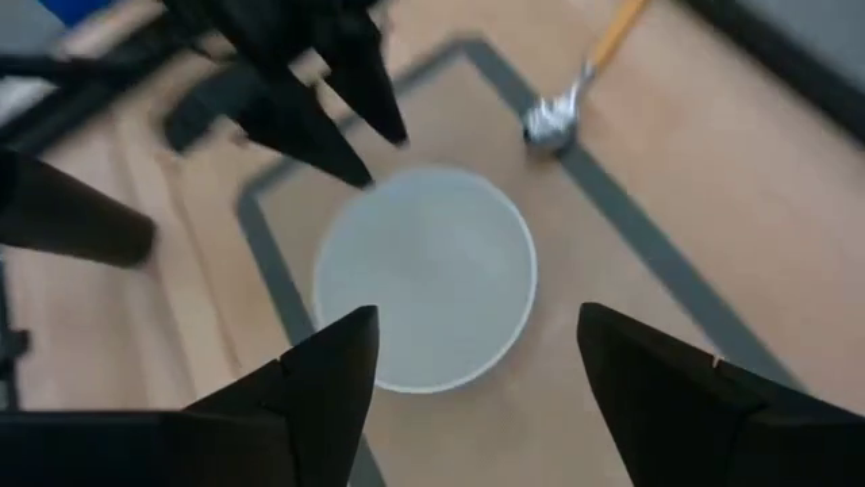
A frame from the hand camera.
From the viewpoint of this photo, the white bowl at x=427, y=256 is 34 cm away.
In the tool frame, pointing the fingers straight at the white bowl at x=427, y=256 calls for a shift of 2 cm to the left and 7 cm down.
